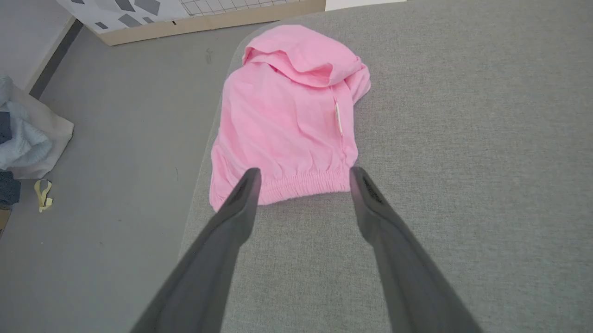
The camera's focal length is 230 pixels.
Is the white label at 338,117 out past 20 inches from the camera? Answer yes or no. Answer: no
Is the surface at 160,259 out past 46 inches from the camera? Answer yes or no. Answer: no
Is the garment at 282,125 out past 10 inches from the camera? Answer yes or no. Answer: no
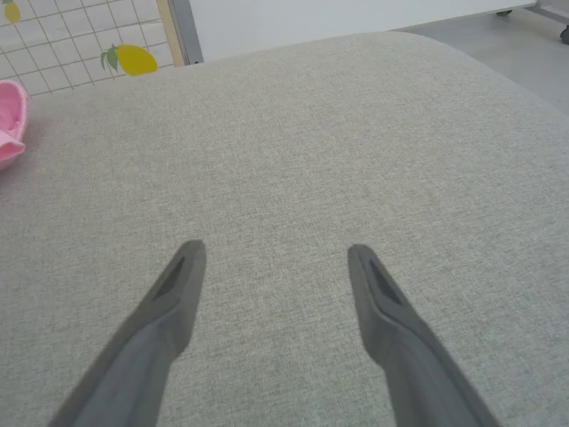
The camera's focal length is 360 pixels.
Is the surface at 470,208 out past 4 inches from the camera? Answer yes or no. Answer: yes
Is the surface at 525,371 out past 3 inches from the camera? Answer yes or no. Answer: yes
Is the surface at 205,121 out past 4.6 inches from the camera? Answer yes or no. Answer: yes
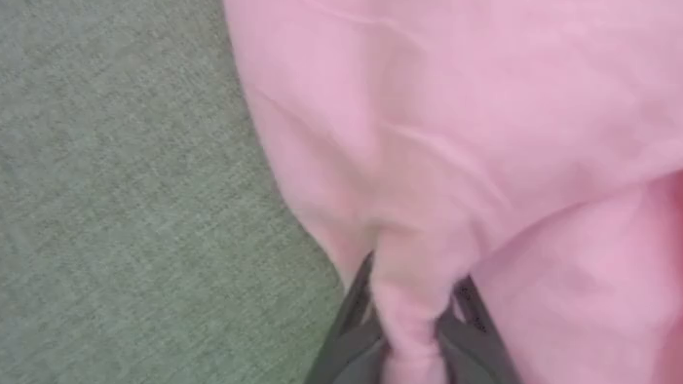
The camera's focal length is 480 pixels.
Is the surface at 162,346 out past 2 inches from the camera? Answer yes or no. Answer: yes
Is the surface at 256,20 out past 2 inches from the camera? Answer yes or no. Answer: yes
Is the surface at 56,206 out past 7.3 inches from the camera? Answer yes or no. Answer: no
